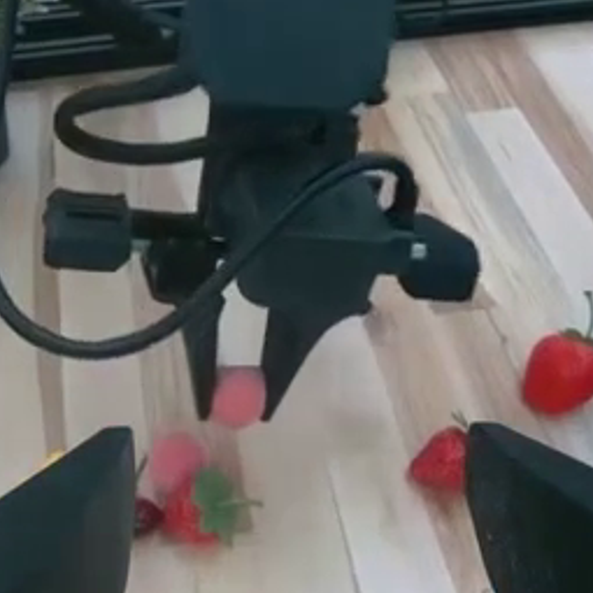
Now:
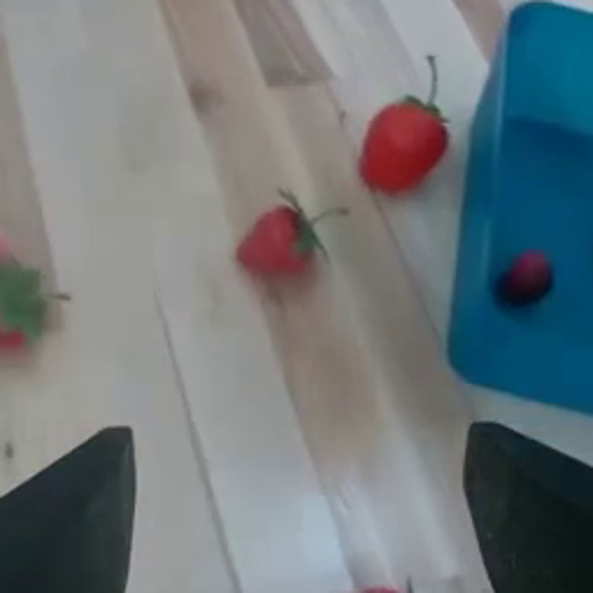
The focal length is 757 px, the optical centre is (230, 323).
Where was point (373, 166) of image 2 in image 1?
[535, 392]
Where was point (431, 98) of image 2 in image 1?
[590, 331]
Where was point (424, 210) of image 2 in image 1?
[586, 434]
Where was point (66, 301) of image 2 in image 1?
[257, 507]
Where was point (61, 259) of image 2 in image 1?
[251, 469]
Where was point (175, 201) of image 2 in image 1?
[352, 416]
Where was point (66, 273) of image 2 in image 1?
[255, 482]
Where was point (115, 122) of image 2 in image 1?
hidden
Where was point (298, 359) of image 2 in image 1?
[471, 577]
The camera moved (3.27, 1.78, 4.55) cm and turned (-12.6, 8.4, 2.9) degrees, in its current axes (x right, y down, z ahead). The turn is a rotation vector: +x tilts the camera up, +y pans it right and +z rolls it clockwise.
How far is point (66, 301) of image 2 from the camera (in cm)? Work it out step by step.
Match in image 1: (257, 507)
Lens distortion: small
With the camera's turn undone = (257, 507) rotated by (12.6, -8.4, -2.9) degrees = (151, 339)
Shift in x = 151 - 66 = 85 px
Pixels from centre = 151 - 230 = -79 px
Depth = (focal length * move right - pixels from centre * move ahead) / shift = (757 * 3.27 - (-79) * 4.55) / 85 = (2475.39 - (-359.45)) / 85 = 2834.84 / 85 = 33.4 cm
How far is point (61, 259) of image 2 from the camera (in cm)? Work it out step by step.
Match in image 1: (251, 469)
Lens distortion: small
With the camera's turn undone = (251, 469) rotated by (12.6, -8.4, -2.9) degrees = (143, 302)
Shift in x = 143 - 61 = 82 px
Pixels from centre = 143 - 230 = -87 px
Depth = (focal length * move right - pixels from centre * move ahead) / shift = (757 * 3.27 - (-87) * 4.55) / 82 = (2475.39 - (-395.85)) / 82 = 2871.24 / 82 = 35.0 cm
